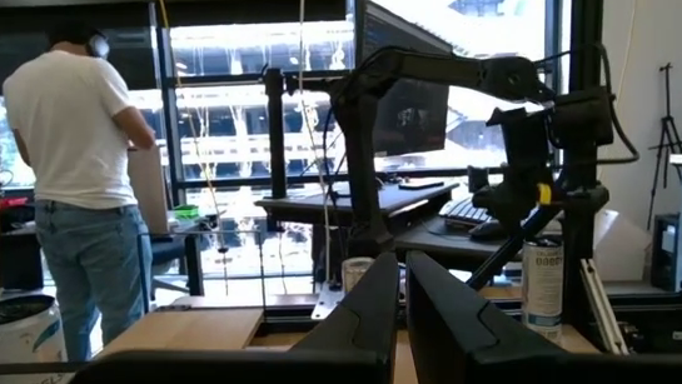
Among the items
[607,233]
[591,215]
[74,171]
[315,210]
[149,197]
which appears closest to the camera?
[591,215]

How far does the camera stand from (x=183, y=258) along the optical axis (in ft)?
8.401

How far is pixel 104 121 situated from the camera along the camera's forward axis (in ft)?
4.589

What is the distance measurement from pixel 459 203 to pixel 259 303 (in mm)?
746

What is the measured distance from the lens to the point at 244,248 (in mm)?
3189

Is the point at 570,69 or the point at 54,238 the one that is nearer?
the point at 570,69

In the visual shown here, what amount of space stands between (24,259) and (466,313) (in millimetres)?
3014

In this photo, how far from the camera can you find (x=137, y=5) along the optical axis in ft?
9.730

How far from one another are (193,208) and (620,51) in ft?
10.128

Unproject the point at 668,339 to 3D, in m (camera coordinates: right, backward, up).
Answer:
(0.536, -0.628, -0.242)

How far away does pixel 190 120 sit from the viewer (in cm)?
315.9

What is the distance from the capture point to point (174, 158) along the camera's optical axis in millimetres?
3180

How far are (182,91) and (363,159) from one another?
2850 mm

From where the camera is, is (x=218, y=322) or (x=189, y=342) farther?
(x=218, y=322)

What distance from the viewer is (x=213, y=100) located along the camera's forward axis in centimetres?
314.2

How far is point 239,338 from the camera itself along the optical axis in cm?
57.5

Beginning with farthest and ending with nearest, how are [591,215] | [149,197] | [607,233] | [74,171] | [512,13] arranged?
[512,13], [607,233], [149,197], [74,171], [591,215]

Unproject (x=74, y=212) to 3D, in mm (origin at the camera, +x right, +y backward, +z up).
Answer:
(-896, -1392, -68)

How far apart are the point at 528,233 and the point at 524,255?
4.5 centimetres

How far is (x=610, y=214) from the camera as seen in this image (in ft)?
9.439

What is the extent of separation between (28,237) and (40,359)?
2097mm

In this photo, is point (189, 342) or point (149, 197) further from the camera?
point (149, 197)

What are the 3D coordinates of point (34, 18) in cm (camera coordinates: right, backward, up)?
(-217.6, -297.1, 123.5)
